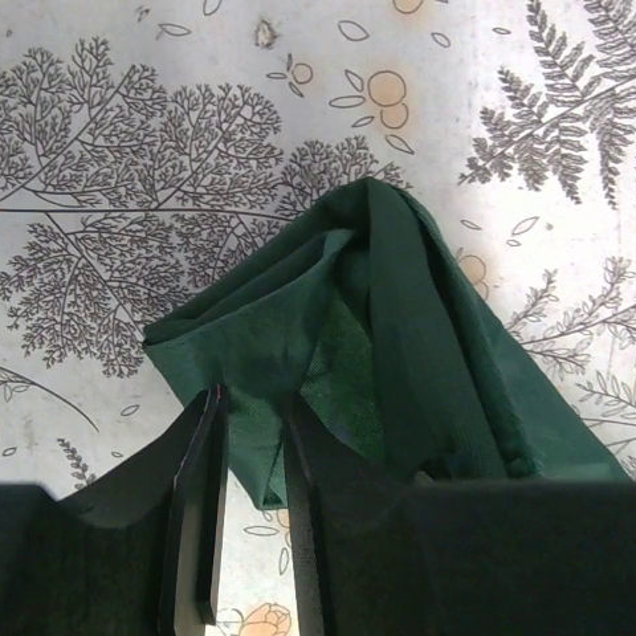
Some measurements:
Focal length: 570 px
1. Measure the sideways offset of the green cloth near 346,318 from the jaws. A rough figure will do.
1 inch to the right.
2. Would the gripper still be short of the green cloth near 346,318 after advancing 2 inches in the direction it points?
No.
